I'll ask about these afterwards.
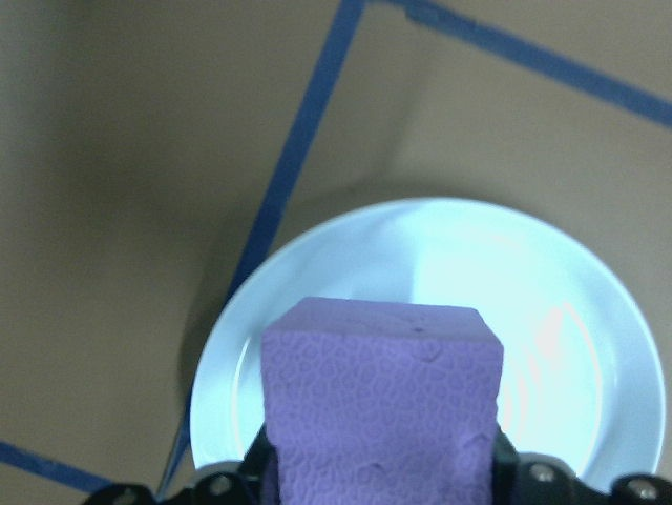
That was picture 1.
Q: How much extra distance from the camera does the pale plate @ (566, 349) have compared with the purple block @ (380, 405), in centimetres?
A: 8.1 cm
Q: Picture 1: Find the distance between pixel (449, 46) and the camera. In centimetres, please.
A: 19.2 cm
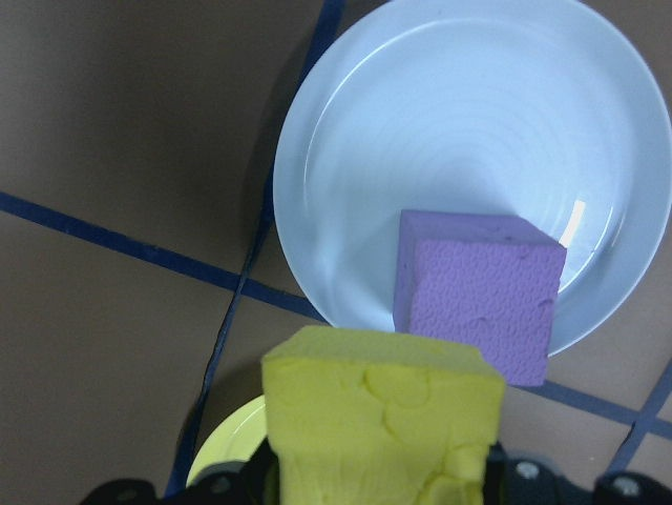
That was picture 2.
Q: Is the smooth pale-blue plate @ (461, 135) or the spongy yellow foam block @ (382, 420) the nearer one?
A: the spongy yellow foam block
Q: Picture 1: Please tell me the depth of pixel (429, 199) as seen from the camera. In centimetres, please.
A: 18.7 cm
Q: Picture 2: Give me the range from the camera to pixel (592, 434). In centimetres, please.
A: 27.7 cm
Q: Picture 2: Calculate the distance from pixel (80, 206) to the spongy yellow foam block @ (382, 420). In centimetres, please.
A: 21.2 cm
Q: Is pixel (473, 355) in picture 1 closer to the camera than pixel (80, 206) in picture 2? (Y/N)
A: Y
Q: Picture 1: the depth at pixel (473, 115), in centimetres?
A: 19.6 cm
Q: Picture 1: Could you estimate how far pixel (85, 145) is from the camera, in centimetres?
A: 19.7 cm
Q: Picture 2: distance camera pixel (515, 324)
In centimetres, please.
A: 19.5 cm
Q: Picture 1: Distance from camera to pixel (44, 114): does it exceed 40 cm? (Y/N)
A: N
